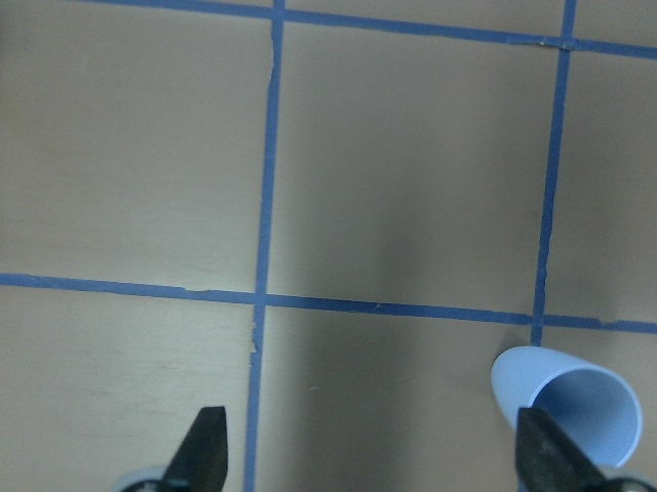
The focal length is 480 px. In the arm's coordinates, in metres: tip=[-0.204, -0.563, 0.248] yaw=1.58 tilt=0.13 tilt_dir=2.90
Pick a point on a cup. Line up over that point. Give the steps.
Cup: pixel (559, 390)
Going straight down, the gripper lands at: (339, 317)
Gap right in the picture ~ 0.185 m
Gap up in the picture ~ -0.065 m
Picture right, in the arm's axes = (cos(yaw), sin(yaw)) = (cos(1.58), sin(1.58)) = (-0.009, 1.000)
Picture up, in the arm's axes = (-sin(yaw), cos(yaw)) = (-1.000, -0.009)
Move = gap right * picture right + gap up * picture up = 0.185 * (-0.009, 1.000) + (-0.065) * (-1.000, -0.009) = (0.063, 0.186) m
Target = tip + move = (-0.204, -0.563) + (0.063, 0.186) = (-0.141, -0.377) m
Distance to move = sqrt(0.063**2 + 0.186**2) = 0.196 m
Lined up already (within 0.02 m)? 0.196 >= 0.02, so no
